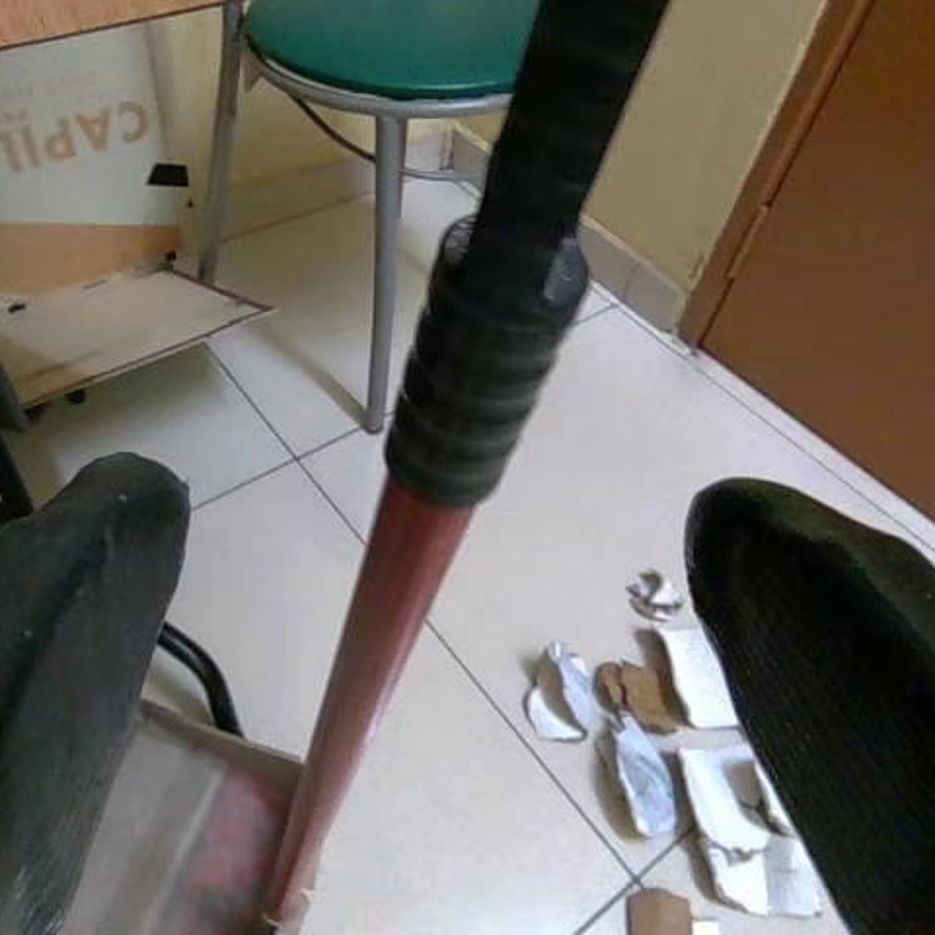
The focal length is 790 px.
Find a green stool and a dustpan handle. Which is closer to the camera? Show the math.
Green stool: pixel (339, 69), depth ≈ 76.0 cm
Dustpan handle: pixel (507, 283), depth ≈ 9.6 cm
Compare the depths: 9.6 < 76.0
Closer to the camera: dustpan handle
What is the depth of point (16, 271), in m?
1.059
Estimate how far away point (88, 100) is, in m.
0.962
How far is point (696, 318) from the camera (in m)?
1.118
